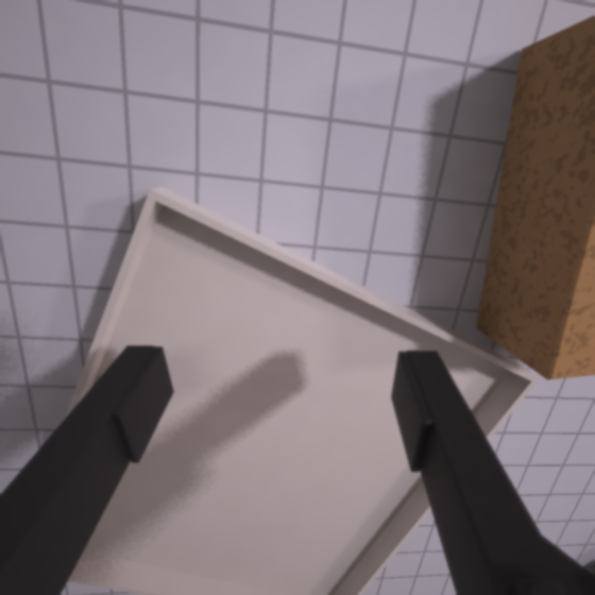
<question>Give the depth of the tray located at (266, 415) relative to the camera.</question>
<answer>161 mm</answer>
<question>Given the spot at (558, 451) and the spot at (196, 227), return the one closer to the camera.</question>
<answer>the spot at (196, 227)</answer>
<question>Depth ordering question: the spot at (215, 532) in front of the spot at (240, 111) relative to the camera?</question>
<answer>no</answer>
<question>What's the distance to the spot at (251, 84) from the camera position?</question>
<answer>116 mm</answer>
<question>the depth at the spot at (69, 28)?</question>
<answer>106 mm</answer>
